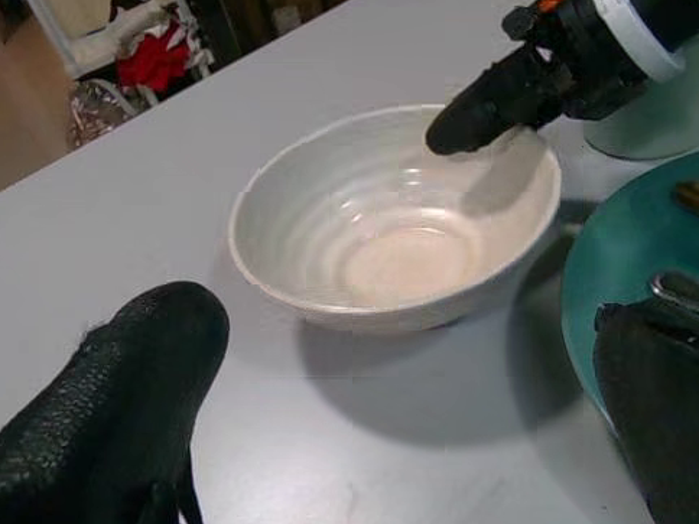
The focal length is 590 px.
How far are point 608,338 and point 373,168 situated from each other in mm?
261

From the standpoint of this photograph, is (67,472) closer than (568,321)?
Yes

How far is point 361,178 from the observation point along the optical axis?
34.8 cm

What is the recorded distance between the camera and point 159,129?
505mm

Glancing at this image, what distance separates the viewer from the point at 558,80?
25.5cm

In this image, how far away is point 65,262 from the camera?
39.3 cm

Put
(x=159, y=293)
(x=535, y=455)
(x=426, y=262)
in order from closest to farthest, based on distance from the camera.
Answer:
(x=159, y=293) < (x=535, y=455) < (x=426, y=262)

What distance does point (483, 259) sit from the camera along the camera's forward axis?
302 mm

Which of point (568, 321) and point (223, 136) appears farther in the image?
point (223, 136)

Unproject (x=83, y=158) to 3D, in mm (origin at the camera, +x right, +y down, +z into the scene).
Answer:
(-224, -87, 496)

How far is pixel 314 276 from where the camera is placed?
318 millimetres

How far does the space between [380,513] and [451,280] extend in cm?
12.2

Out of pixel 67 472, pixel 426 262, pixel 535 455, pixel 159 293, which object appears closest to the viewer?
pixel 67 472

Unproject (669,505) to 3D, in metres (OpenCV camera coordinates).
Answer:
(0.044, 0.034, 0.080)

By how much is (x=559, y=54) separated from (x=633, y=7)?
3.4cm

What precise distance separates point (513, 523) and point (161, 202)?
1.028 ft

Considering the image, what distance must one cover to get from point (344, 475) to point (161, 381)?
18.5 cm

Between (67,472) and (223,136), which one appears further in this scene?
(223,136)

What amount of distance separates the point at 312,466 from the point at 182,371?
18.4 centimetres

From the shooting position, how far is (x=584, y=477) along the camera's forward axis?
221 millimetres

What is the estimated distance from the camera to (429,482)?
0.234 m

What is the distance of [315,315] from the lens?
0.811 feet

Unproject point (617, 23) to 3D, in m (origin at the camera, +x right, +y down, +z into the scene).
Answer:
(0.105, -0.093, 0.228)
